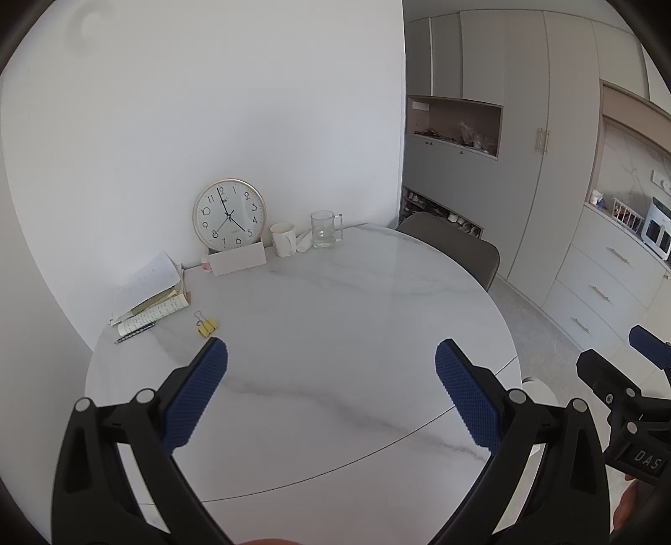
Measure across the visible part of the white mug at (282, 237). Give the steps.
Actual size ≈ 11.5 cm
Edge pixels: (282, 222), (283, 256)
Apparent size = √((283 − 282)² + (256 − 222)²) = 34 px
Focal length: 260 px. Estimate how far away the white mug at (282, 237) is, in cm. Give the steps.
Depth = focal length × actual size ÷ apparent size = 260 × 11.5 ÷ 34 = 87.9 cm
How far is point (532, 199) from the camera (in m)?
1.371
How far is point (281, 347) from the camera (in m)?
0.571
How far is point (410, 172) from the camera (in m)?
2.556
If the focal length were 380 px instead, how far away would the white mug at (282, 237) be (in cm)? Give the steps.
Depth = focal length × actual size ÷ apparent size = 380 × 11.5 ÷ 34 = 128.5 cm
